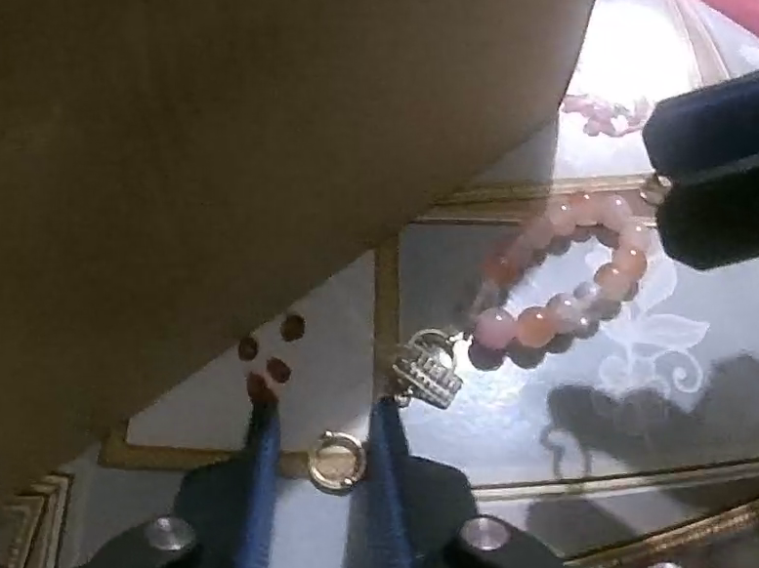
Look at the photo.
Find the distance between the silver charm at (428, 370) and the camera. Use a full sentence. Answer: From the viewpoint of this photo, the silver charm at (428, 370) is 14 cm away.
